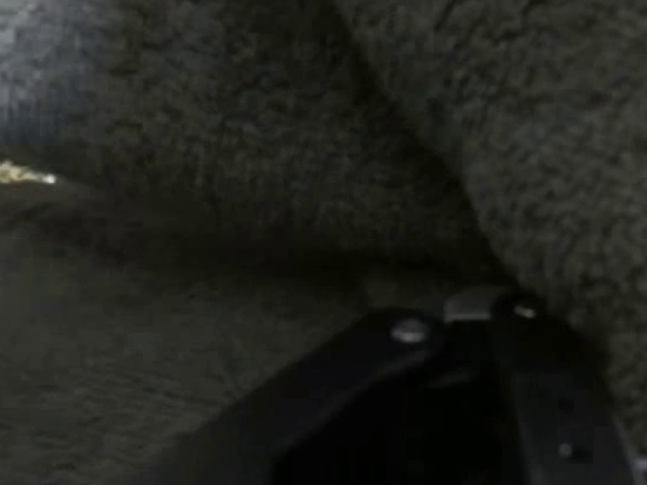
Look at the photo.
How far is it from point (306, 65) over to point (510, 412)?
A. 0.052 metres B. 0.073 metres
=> B
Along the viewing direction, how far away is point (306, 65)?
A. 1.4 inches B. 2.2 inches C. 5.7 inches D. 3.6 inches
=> C
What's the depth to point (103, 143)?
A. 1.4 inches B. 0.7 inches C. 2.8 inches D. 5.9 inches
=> D
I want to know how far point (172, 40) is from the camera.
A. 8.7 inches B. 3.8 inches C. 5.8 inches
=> C
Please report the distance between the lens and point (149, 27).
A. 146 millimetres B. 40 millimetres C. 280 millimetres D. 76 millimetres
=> A
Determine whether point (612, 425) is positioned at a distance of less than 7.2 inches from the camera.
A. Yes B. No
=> A
